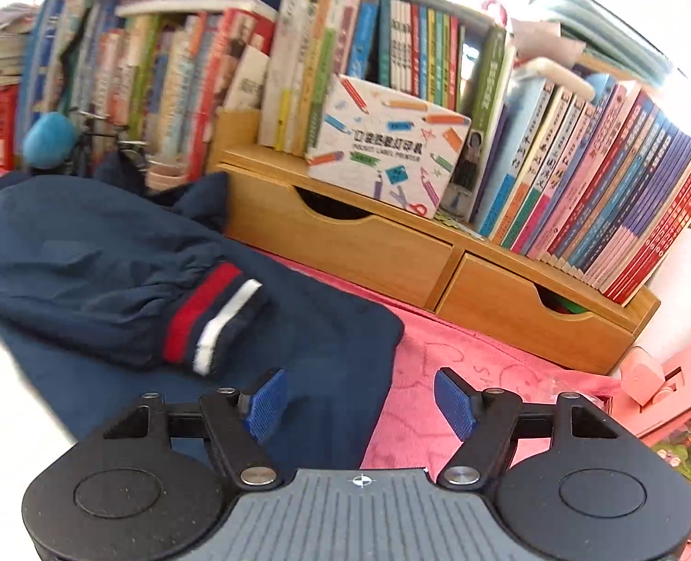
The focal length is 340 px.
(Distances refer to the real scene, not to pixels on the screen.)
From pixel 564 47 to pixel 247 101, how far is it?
32.9 centimetres

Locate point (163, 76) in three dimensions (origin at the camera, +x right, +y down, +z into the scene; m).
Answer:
(-0.214, -0.239, 0.312)

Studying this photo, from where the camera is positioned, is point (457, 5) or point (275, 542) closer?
point (275, 542)

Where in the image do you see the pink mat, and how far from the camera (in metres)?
(470,357), 0.290 metres

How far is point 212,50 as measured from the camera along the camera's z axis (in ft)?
0.925

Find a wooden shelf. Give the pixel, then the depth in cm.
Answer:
(354, 256), 31.3 cm

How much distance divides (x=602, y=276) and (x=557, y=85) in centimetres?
21.3

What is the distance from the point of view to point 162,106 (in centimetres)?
32.6

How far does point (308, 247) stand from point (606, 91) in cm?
32.9

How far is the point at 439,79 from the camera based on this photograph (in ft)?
0.968

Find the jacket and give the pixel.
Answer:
[308,344]

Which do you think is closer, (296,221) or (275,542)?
(275,542)

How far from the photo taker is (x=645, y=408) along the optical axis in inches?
7.77

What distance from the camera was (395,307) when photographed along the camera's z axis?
319 mm

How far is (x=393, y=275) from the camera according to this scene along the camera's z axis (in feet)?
1.032

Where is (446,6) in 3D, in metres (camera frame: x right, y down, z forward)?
(0.096, -0.277, 0.257)

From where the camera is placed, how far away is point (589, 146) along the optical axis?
250 millimetres

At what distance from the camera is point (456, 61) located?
283mm

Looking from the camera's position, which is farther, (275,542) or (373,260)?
(373,260)

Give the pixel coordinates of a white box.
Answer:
[387, 145]

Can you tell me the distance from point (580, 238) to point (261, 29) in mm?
393
